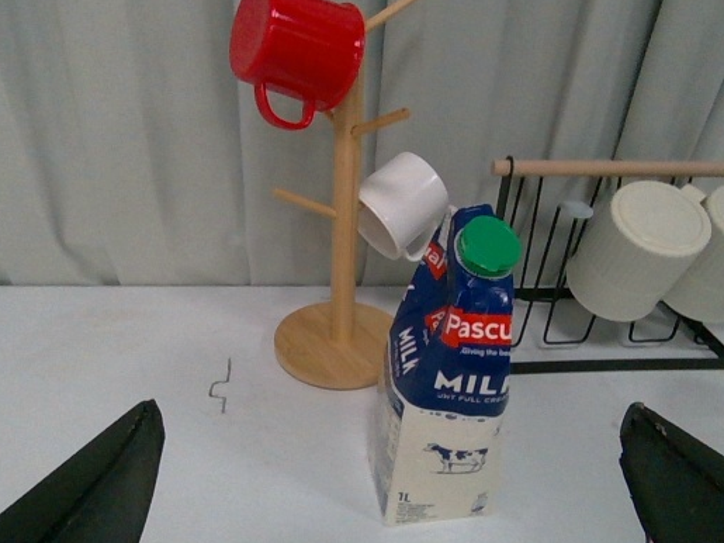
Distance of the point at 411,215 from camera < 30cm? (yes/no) No
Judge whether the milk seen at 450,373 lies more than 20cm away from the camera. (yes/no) Yes
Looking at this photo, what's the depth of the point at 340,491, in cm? Roughly 39.0cm from the viewpoint.
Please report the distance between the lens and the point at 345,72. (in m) 0.370m.
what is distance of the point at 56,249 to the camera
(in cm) The camera is 56.9cm from the point at 56,249.
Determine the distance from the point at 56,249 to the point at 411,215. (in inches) approx 14.8in
